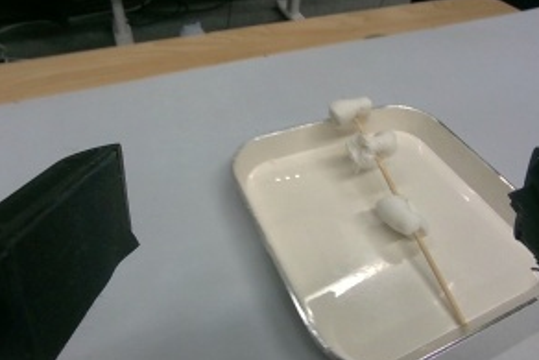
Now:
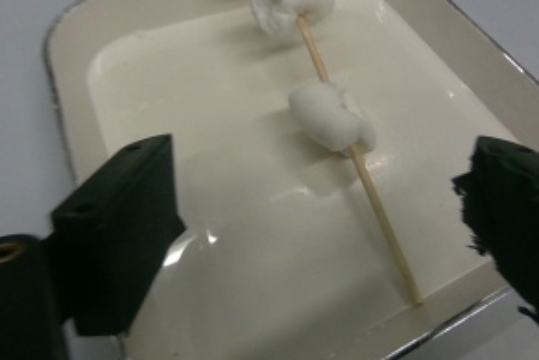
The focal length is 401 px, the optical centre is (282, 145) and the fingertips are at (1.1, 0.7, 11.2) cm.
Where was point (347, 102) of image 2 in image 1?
[410, 206]
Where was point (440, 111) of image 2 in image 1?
[463, 211]
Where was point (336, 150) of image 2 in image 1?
[407, 234]
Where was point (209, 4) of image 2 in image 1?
[312, 143]
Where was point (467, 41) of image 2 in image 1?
[477, 169]
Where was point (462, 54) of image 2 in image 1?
[474, 176]
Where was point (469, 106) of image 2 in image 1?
[481, 208]
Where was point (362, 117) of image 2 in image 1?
[420, 214]
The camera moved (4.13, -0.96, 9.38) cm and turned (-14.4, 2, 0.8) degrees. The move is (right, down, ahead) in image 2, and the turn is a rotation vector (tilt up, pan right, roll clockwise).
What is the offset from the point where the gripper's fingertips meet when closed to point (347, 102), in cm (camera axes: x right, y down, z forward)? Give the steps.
Match in image 1: (410, 206)
Lens distortion: small
Without the rotation = (410, 206) rotated by (14.4, -2, -0.8) degrees = (394, 103)
Shift in x = 394 - 347 = 47 px
Pixels from centre = 394 - 282 = 112 px
Depth = (focal length * move right - pixels from centre * move ahead) / shift = (401 * 4.13 - 112 * 9.38) / 47 = (1656.13 - 1050.56) / 47 = 605.57 / 47 = 12.9 cm
Right of the camera = (x - centre x) * depth / focal length = (347 - 282) * 12.9 / 401 = 2.1 cm
Down from the camera = (y - centre y) * depth / focal length = (102 - 145) * 12.9 / 401 = -1.4 cm
From the fingertips = (right, down, depth) - fingertips = (2.1, -1.4, 12.9) - (1.1, 0.7, 11.2) = (1.0, -2.1, 1.7) cm
Between the fingers? no
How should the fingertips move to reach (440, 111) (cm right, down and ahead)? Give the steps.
Match in image 1: (463, 211)
Lens distortion: small
Without the rotation = (463, 211) rotated by (14.4, -2, -0.8) degrees = (445, 107)
Shift in x = 445 - 440 = 5 px, too small to triangulate
Estimated depth: about 15.0 cm
Right of the camera = (x - centre x) * depth / focal length = (440 - 282) * 15.0 / 401 = 5.9 cm
Down from the camera = (y - centre y) * depth / focal length = (111 - 145) * 15.0 / 401 = -1.3 cm
From the fingertips = (right, down, depth) - fingertips = (5.9, -1.3, 15.0) - (1.1, 0.7, 11.2) = (4.8, -2.0, 3.8) cm
Between the fingers? no
